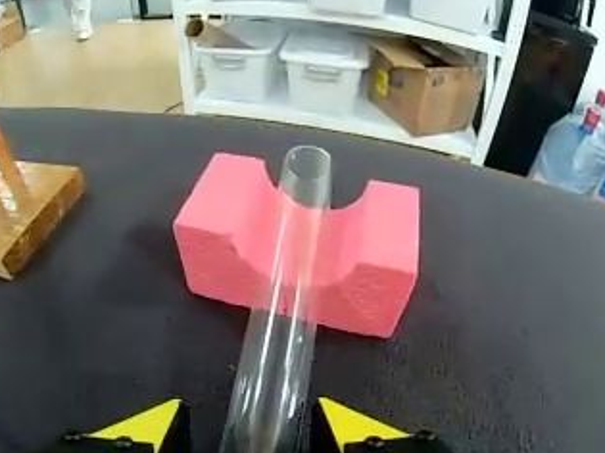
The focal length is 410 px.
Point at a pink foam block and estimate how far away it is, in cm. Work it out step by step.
Location: (354, 248)
Edge pixels: (173, 222), (417, 266)
Size in the image = sqrt((417 - 173)^2 + (266 - 222)^2) = 248 px
Actual size: about 7.9 cm
Distance = focal length * actual size / size in the image = 410 * 7.9 / 248 = 13.1 cm
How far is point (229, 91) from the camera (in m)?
1.47
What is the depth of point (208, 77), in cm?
143.7
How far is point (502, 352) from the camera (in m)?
0.14
